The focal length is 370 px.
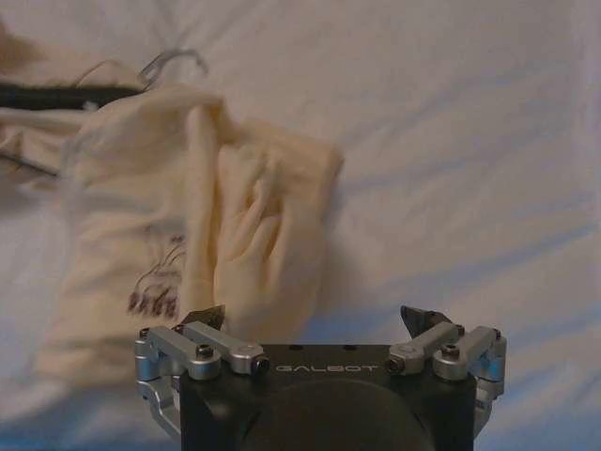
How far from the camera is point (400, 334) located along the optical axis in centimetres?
33.4

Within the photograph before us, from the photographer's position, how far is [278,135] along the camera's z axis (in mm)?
389

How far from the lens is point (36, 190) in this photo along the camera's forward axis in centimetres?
35.6

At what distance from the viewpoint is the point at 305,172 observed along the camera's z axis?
0.374 m
